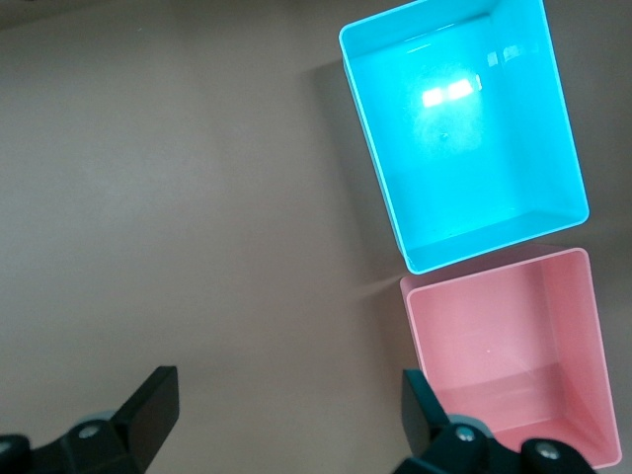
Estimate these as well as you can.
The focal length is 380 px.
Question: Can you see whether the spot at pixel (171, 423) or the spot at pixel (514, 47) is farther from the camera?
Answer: the spot at pixel (514, 47)

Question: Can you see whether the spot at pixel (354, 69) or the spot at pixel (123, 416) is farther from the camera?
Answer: the spot at pixel (354, 69)

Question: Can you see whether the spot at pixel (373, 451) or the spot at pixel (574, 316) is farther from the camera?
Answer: the spot at pixel (373, 451)

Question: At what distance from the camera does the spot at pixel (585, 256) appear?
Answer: 48.6 centimetres

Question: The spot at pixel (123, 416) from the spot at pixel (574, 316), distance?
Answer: 60.1 centimetres

